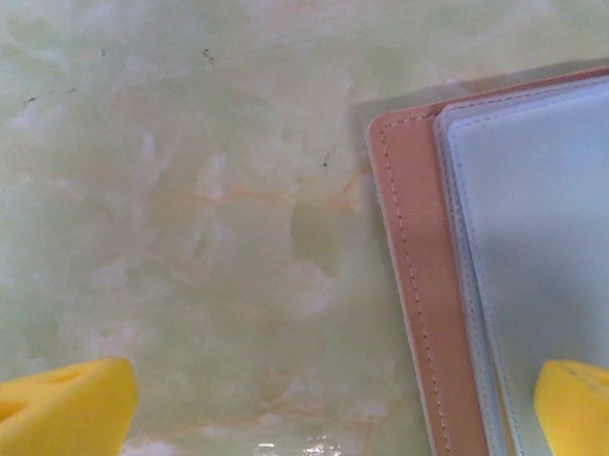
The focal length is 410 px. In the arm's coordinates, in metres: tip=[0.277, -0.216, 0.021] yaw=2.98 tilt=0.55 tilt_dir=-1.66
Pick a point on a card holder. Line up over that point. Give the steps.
Card holder: pixel (412, 290)
Where the gripper would land: (336, 345)
Offset right in the image ≈ 0.020 m
Offset up in the image ≈ 0.014 m
Image right, in the arm's axes = (cos(yaw), sin(yaw)) = (cos(2.98), sin(2.98)) = (-0.987, 0.161)
Image up, in the arm's axes = (-sin(yaw), cos(yaw)) = (-0.161, -0.987)
Move = offset right × image right + offset up × image up = 0.020 × (-0.987, 0.161) + 0.014 × (-0.161, -0.987) = (-0.022, -0.011) m
Goal = tip + move = (0.277, -0.216) + (-0.022, -0.011) = (0.255, -0.227) m
Length of the move = √((-0.022)² + (-0.011)²) = 0.025 m
Lined up before the move (within 0.02 m)? 0.025 ≥ 0.02, so no
